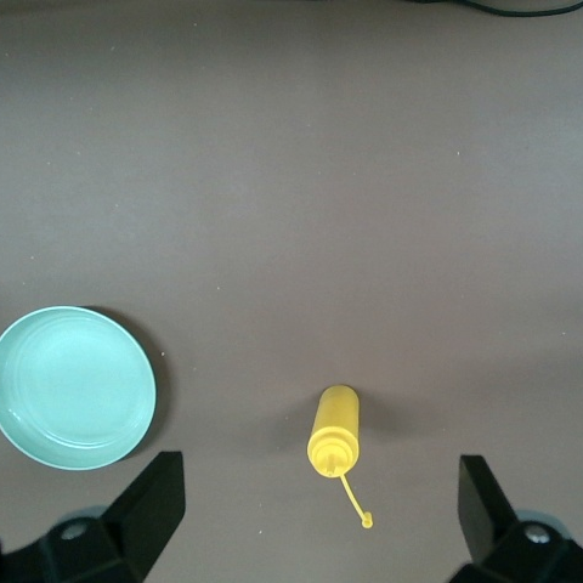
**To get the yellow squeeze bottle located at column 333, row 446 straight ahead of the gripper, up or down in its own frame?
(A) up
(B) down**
(B) down

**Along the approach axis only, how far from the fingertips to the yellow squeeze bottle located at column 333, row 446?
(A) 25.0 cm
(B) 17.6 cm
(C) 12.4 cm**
(A) 25.0 cm

